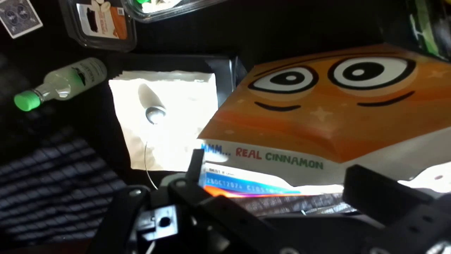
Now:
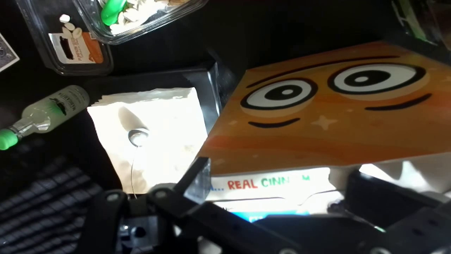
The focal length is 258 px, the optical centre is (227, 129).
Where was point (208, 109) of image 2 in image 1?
[223, 95]
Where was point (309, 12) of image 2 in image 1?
[332, 16]
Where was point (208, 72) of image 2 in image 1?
[229, 61]
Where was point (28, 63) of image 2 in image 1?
[50, 31]
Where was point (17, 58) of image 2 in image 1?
[41, 24]
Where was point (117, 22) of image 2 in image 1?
[149, 1]
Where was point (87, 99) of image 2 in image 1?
[105, 73]
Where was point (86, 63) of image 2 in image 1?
[109, 37]
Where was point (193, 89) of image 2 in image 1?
[213, 74]
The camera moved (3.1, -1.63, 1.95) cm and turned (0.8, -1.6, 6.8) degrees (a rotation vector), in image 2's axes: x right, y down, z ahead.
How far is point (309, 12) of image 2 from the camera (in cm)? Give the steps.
In image 1: (332, 16)
Lens distortion: small
With the camera's turn undone = (332, 16) rotated by (-0.8, 1.6, -6.8) degrees = (326, 7)
Parallax in x = 326 − 309 = 17 px
Pixels from centre = 326 − 227 = 99 px
Depth = (focal length × move right − pixels from centre × move ahead) / parallax = (258 × 3.1 − 99 × 1.95) / 17 = (799.8 − 193.05) / 17 = 606.75 / 17 = 35.7 cm
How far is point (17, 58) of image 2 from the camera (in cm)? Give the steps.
In image 1: (41, 24)
Lens distortion: small
With the camera's turn undone = (41, 24) rotated by (-0.8, 1.6, -6.8) degrees = (42, 52)
Parallax in x = 42 − 17 = 25 px
Pixels from centre = 42 − 227 = -185 px
Depth = (focal length × move right − pixels from centre × move ahead) / parallax = (258 × 3.1 − (-185) × 1.95) / 25 = (799.8 − (-360.75)) / 25 = 1160.55 / 25 = 46.4 cm
